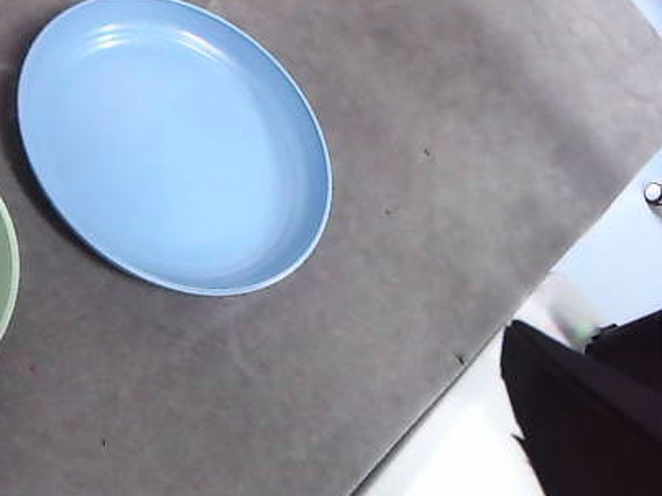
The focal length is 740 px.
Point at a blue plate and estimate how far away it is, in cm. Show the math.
Location: (174, 142)
Edges: (52, 22), (296, 265)
Apparent size = √((296 − 52)² + (265 − 22)²) = 344 px
Actual size ≈ 19.7 cm
Depth = focal length × actual size / apparent size = 740 × 19.7 / 344 = 42.4 cm
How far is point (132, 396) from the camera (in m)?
0.367
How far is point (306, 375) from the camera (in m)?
0.424
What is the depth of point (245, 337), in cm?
41.6
